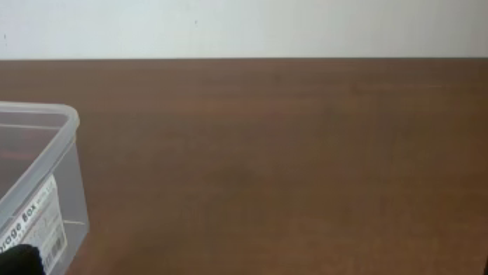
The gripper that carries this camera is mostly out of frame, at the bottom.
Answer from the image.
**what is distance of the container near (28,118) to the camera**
about 306 millimeters

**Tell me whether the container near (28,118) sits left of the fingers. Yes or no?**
yes

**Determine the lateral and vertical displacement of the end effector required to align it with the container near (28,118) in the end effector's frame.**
left by 159 millimeters / down by 66 millimeters

